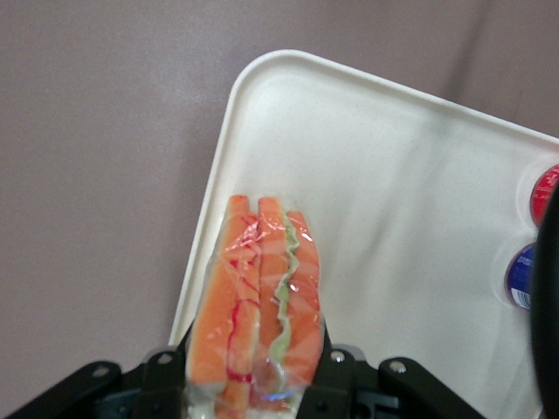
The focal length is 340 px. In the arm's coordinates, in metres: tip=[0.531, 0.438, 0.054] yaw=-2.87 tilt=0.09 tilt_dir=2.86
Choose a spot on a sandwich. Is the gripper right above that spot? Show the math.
Sandwich: at (260, 306)
Going straight down, the gripper lands at: (262, 325)
Error right in the picture: about 0.000 m
Error up in the picture: about 0.022 m
Picture right, in the arm's axes = (cos(yaw), sin(yaw)) = (cos(-2.87), sin(-2.87)) = (-0.963, -0.268)
Picture up, in the arm's axes = (-sin(yaw), cos(yaw)) = (0.268, -0.963)
Move = error right * picture right + error up * picture up = 0.000 * (-0.963, -0.268) + 0.022 * (0.268, -0.963) = (0.006, -0.021) m
New position = tip + move = (0.531, 0.438) + (0.006, -0.021) = (0.537, 0.417) m
Length of the move = sqrt(0.006^2 + (-0.021)^2) = 0.022 m
Lined up (within 0.02 m)? 0.022 >= 0.02, so no
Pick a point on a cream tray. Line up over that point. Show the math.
Cream tray: at (402, 209)
Going straight down, the gripper lands at: (262, 325)
Error right in the picture: about 0.090 m
Error up in the picture: about 0.040 m
Picture right, in the arm's axes = (cos(yaw), sin(yaw)) = (cos(-2.87), sin(-2.87)) = (-0.963, -0.268)
Picture up, in the arm's axes = (-sin(yaw), cos(yaw)) = (0.268, -0.963)
Move = error right * picture right + error up * picture up = 0.090 * (-0.963, -0.268) + 0.040 * (0.268, -0.963) = (-0.076, -0.063) m
New position = tip + move = (0.531, 0.438) + (-0.076, -0.063) = (0.455, 0.375) m
Length of the move = sqrt((-0.076)^2 + (-0.063)^2) = 0.099 m
Lined up to begin with (within 0.02 m)? 0.099 >= 0.02, so no
